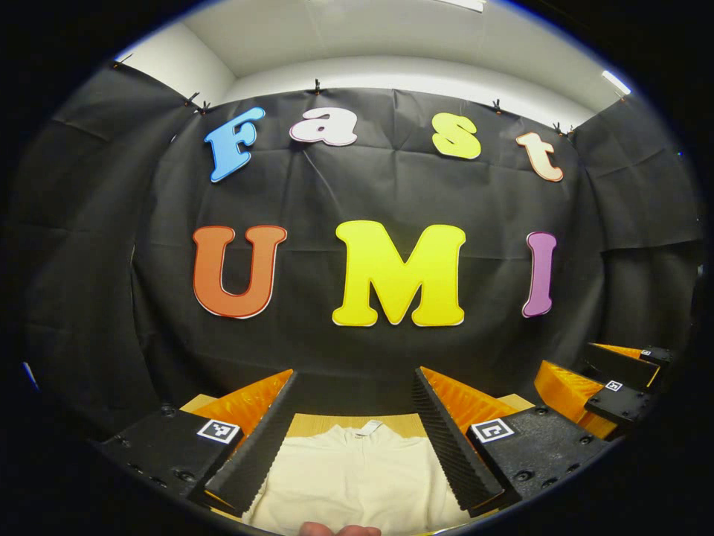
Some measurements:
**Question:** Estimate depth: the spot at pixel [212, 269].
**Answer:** 60.9 centimetres.

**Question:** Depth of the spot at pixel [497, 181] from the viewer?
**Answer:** 62.5 centimetres.

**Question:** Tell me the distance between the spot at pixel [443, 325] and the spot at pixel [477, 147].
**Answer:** 67.1 centimetres.

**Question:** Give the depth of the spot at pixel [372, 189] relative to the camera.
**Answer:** 62.9 centimetres.

